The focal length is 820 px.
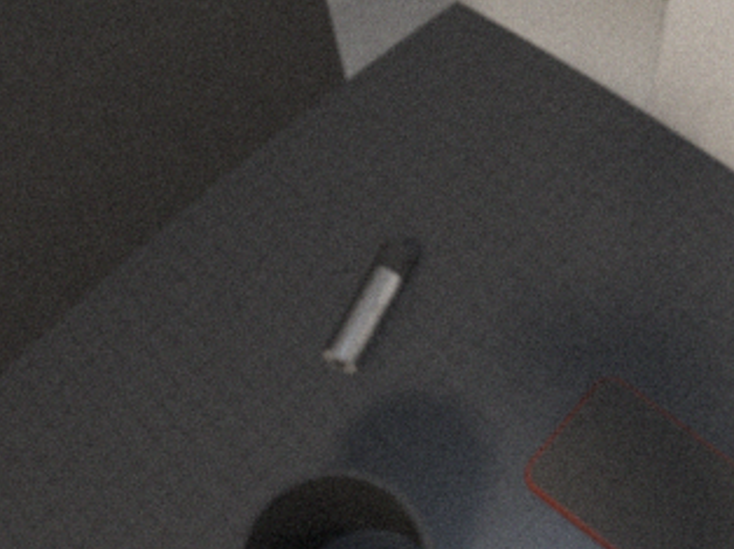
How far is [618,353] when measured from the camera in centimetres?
39.5

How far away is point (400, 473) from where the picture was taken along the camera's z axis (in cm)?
38.2

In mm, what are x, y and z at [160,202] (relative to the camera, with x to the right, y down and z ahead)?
(-189, -68, 732)

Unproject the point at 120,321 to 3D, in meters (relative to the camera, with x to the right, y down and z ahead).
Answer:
(-0.141, 0.025, 0.454)

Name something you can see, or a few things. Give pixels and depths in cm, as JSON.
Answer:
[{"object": "battery", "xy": [370, 307], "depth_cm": 40.8}, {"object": "phone", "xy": [683, 517], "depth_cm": 33.9}]

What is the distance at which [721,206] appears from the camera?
430 mm

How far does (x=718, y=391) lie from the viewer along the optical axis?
1.232 feet

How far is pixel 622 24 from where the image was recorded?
5.043 feet

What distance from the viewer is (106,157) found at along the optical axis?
655 millimetres

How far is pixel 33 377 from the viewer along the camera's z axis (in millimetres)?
444

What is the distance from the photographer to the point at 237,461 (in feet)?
1.31
